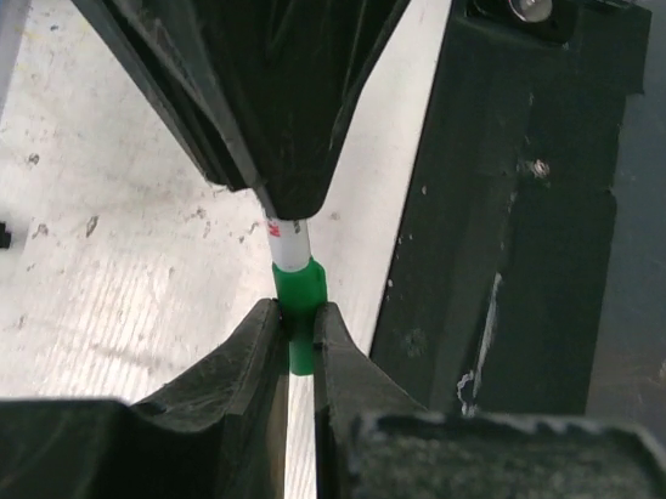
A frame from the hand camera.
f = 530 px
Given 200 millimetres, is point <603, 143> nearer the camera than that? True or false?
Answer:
false
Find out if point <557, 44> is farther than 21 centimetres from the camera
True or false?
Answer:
true
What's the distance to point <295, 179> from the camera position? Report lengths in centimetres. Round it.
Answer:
Roughly 10 centimetres from the viewpoint.
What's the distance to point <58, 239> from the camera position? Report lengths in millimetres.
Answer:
Close to 258 millimetres.
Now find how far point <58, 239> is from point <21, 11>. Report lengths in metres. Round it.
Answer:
Straight line: 0.12 metres.
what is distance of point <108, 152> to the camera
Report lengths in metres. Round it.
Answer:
Estimated at 0.27 metres.
